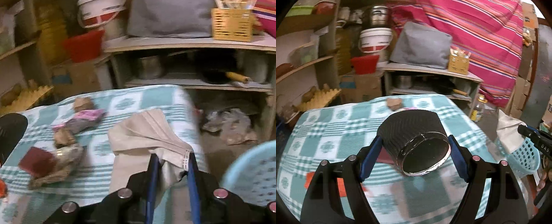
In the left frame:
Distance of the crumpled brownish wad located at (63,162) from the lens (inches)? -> Looks like 12.1 in.
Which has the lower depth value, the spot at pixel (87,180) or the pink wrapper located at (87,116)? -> The spot at pixel (87,180), by the look of it.
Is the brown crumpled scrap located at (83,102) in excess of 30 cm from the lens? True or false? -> true
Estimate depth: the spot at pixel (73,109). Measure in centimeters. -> Roughly 48.9 cm.
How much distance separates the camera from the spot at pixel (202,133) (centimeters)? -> Somewhere near 99.1 cm.
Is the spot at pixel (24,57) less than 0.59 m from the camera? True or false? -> false
